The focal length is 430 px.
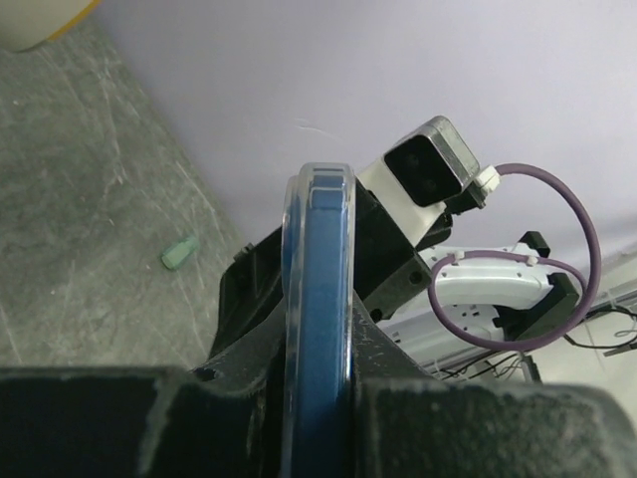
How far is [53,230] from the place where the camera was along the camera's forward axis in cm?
44.0

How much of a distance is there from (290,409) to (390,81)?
71.4cm

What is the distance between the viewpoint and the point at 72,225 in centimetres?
46.2

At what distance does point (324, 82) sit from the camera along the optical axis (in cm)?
72.5

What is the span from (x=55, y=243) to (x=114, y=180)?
14.5 centimetres

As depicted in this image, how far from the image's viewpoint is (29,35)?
0.405m

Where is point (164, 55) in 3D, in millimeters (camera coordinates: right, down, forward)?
(-261, -313, 747)

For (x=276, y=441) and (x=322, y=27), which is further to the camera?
(x=322, y=27)

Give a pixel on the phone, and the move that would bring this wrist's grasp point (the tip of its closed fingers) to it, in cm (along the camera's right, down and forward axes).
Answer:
(320, 280), offset (-0.2, -1.1, -7.1)

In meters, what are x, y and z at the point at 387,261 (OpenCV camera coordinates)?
(0.041, 0.013, 0.252)

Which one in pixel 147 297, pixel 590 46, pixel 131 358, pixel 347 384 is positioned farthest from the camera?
pixel 590 46

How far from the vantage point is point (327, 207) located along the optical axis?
0.269 feet

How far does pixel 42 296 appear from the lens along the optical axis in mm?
396

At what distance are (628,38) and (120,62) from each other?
82.6cm

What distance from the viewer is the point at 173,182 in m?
0.675

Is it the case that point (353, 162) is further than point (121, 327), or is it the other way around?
point (353, 162)

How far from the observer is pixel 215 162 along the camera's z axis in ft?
2.640

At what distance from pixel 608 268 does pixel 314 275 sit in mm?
989
